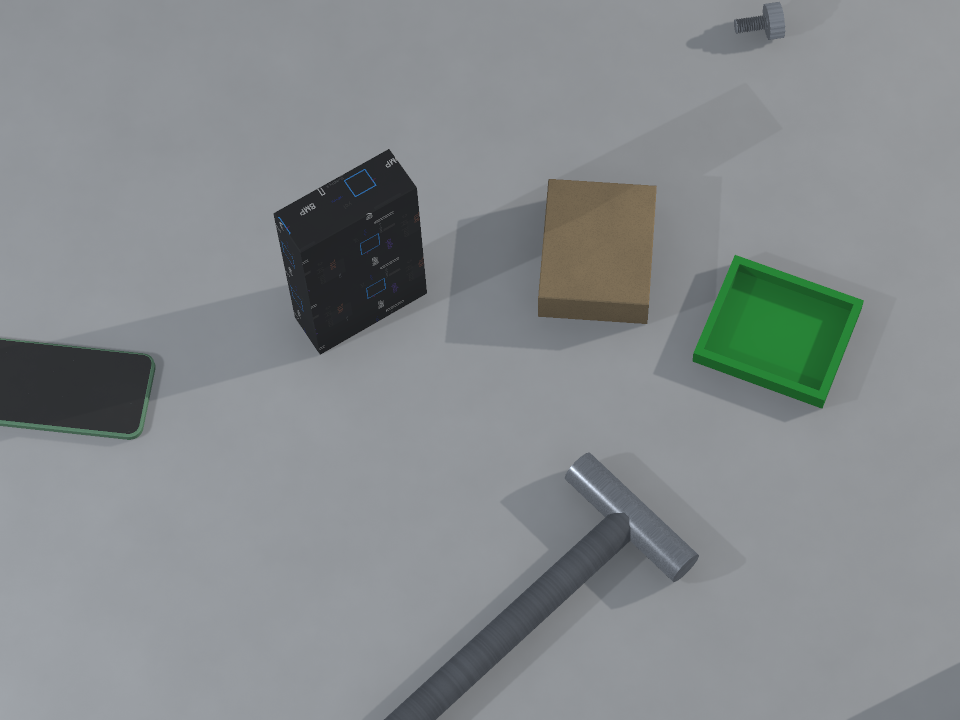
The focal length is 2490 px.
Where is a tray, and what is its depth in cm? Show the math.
Position in the image: (778, 331)
Opposite edges: (713, 307), (843, 354)
Size in pixels = sqrt((843 - 713)^2 + (354 - 307)^2) = 138 px
Actual size: about 10.2 cm
Distance from the camera = focal length * actual size / size in pixels = 2490 * 10.2 / 138 = 184.0 cm
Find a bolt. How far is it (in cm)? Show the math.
Position in the image: (765, 22)
Opposite edges: (734, 26), (784, 19)
Size in pixels = sqrt((784 - 734)^2 + (26 - 19)^2) = 50 px
Actual size: about 4.0 cm
Distance from the camera = focal length * actual size / size in pixels = 2490 * 4.0 / 50 = 199.2 cm
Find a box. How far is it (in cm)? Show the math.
Position in the image: (597, 251)
Opposite edges: (592, 319), (601, 182)
Size in pixels = sqrt((601 - 592)^2 + (319 - 182)^2) = 137 px
Actual size: about 10.6 cm
Distance from the camera = focal length * actual size / size in pixels = 2490 * 10.6 / 137 = 192.7 cm
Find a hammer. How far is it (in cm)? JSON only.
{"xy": [556, 585], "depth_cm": 176.1}
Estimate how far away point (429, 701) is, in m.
1.727
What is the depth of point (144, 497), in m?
1.824
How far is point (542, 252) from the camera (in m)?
1.865
